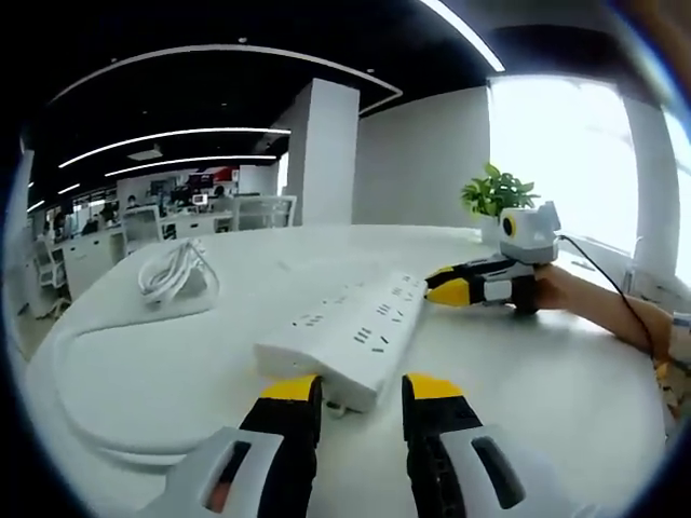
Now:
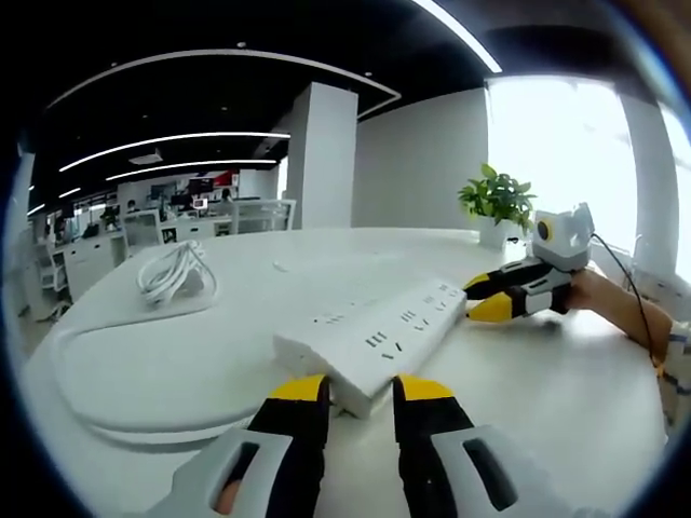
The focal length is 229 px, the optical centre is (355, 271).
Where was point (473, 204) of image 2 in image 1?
[476, 203]
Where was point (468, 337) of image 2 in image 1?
[477, 339]
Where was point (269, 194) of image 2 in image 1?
[269, 190]
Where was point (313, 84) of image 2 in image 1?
[315, 81]
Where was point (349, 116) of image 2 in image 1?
[350, 112]
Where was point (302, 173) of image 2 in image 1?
[303, 169]
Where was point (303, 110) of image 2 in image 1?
[304, 107]
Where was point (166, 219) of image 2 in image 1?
[166, 215]
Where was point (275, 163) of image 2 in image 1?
[276, 159]
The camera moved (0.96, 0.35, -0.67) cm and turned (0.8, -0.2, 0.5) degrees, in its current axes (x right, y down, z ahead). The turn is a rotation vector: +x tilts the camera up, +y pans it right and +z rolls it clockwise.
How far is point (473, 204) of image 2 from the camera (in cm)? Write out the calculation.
In image 1: (476, 203)
Lens distortion: too large to triangulate
Estimated depth: about 90.8 cm
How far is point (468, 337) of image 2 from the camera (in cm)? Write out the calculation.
In image 1: (477, 339)
Lens distortion: too large to triangulate
Estimated depth: about 19.7 cm
